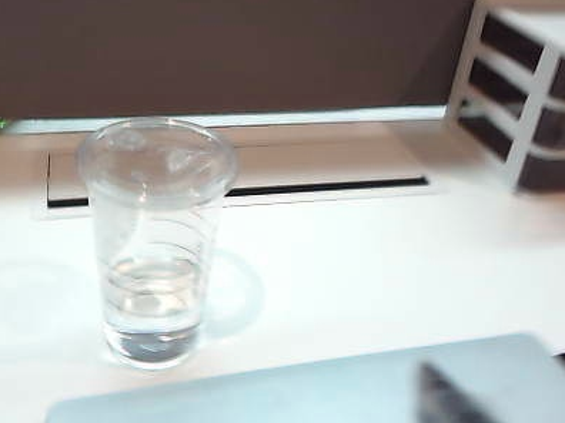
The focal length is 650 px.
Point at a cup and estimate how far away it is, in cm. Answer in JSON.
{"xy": [157, 174], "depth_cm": 36.5}
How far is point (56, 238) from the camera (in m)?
0.53
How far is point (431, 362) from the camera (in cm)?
41.4
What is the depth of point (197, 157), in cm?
37.8
